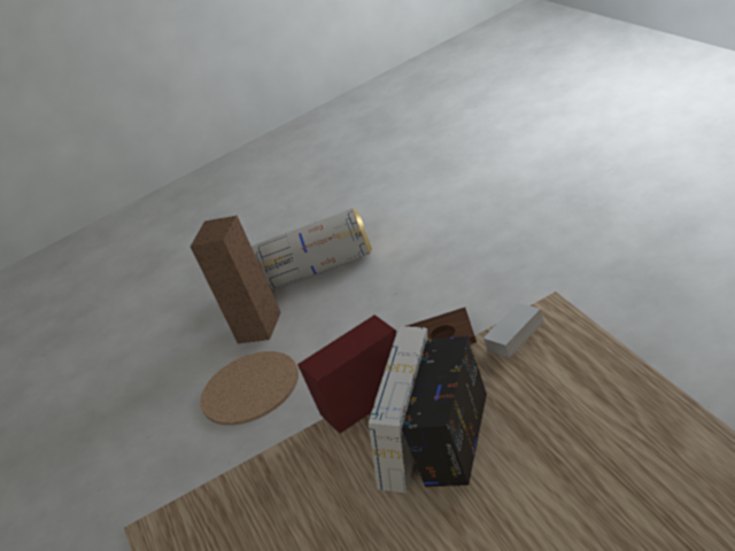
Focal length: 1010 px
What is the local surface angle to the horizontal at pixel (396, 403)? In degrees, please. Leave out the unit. 13
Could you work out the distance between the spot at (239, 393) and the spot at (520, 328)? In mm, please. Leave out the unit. 276
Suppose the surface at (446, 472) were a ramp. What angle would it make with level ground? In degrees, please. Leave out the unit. 90
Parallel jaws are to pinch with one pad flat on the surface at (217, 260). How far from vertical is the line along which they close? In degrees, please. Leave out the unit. 90
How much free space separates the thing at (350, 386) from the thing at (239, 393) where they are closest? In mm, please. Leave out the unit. 52
